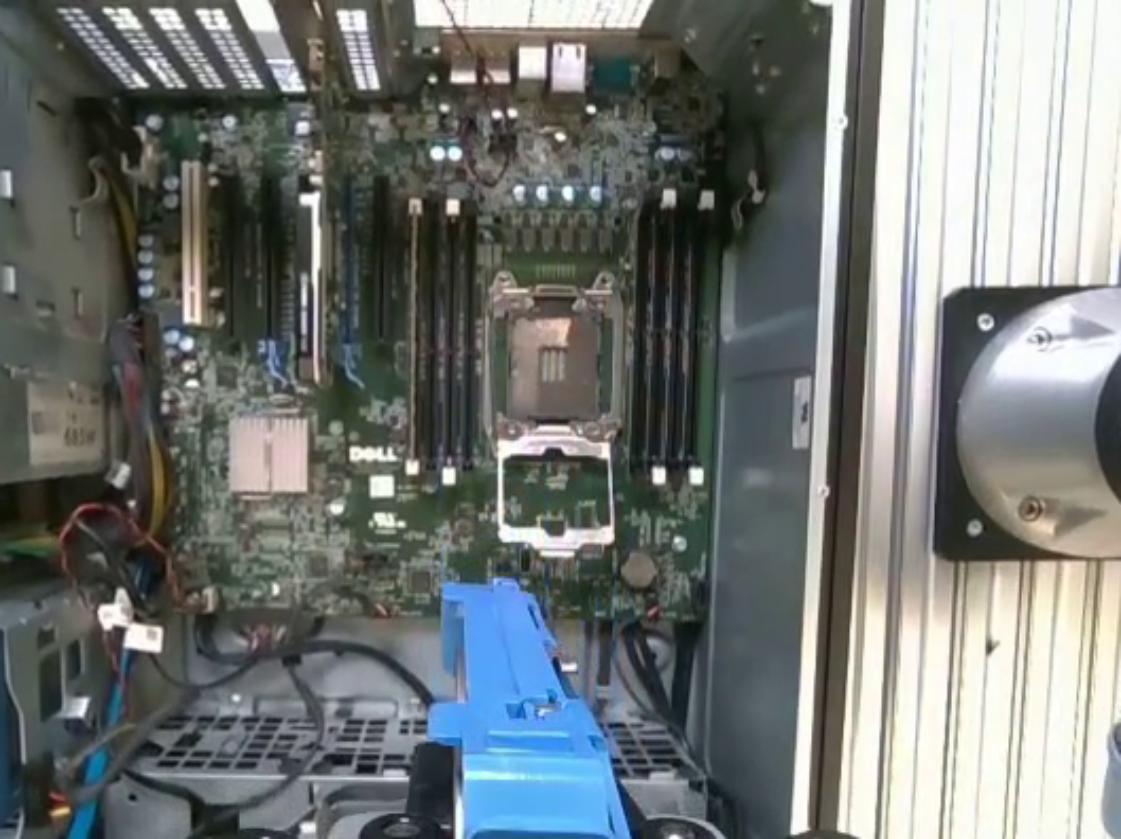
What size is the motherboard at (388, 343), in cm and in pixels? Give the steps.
Actual span ≈ 30.9 cm
Endpoints: (164, 343), (715, 343)
Span in the image = 715 - 164 = 551 px
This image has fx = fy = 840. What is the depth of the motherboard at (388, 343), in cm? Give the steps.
Depth = focal length · actual span / span in the image = 840 · 30.9 / 551 = 47.1 cm
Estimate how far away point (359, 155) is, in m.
0.463
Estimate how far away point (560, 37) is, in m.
0.422
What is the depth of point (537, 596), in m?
0.490
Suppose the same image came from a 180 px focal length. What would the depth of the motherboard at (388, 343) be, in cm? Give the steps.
Depth = focal length · actual span / span in the image = 180 · 30.9 / 551 = 10.1 cm
